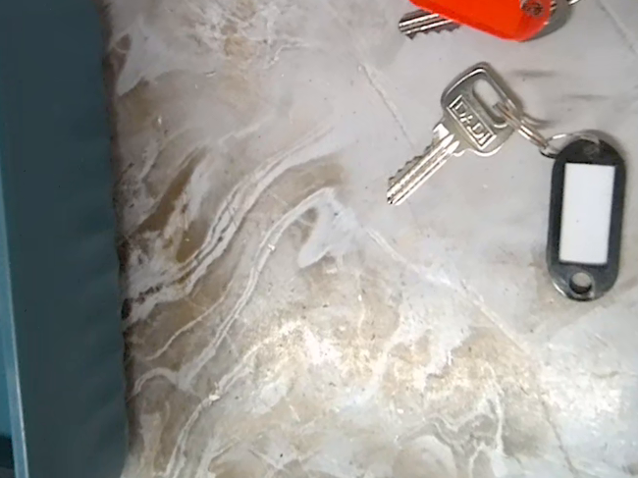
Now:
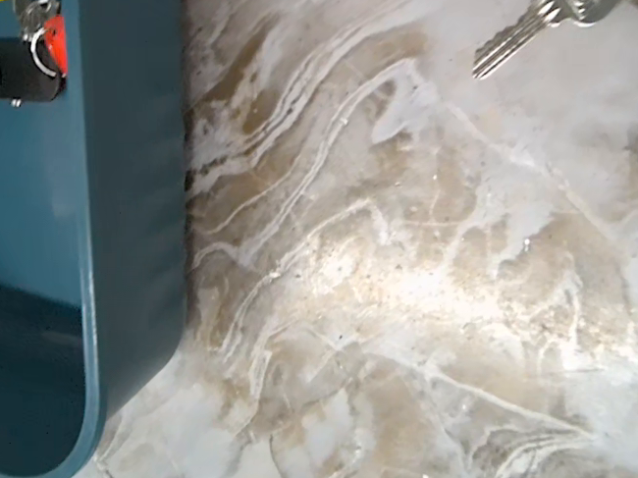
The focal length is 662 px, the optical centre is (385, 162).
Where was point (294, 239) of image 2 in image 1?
[231, 361]
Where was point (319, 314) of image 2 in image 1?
[259, 434]
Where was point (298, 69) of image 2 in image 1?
[226, 199]
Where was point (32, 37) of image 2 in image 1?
out of view
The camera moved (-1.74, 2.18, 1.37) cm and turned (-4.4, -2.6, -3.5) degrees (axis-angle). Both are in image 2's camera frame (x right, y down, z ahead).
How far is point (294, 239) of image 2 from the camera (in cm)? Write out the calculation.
Same point in image 1: (231, 361)
Lens distortion: small, but non-square pixels can throw off triangulation
Estimated depth ≈ 24.9 cm
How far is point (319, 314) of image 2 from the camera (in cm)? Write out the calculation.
Same point in image 1: (259, 434)
Lens distortion: small, but non-square pixels can throw off triangulation
Estimated depth ≈ 25.2 cm
